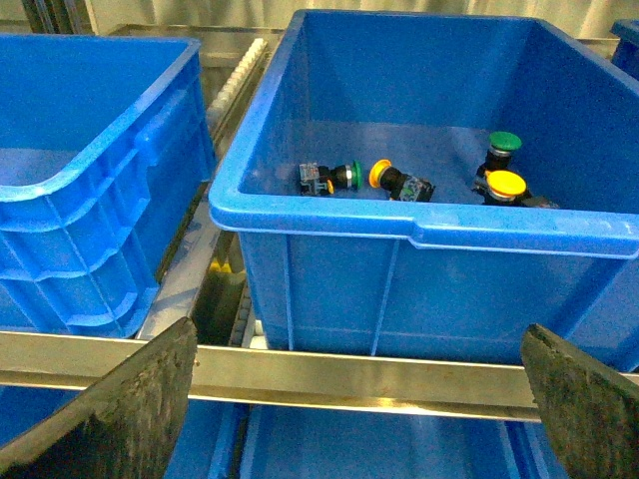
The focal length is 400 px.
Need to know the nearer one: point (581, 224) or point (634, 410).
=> point (634, 410)
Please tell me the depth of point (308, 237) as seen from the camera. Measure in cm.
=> 23.2
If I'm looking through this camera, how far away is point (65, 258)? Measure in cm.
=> 26.6
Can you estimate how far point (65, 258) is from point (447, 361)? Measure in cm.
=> 27.8
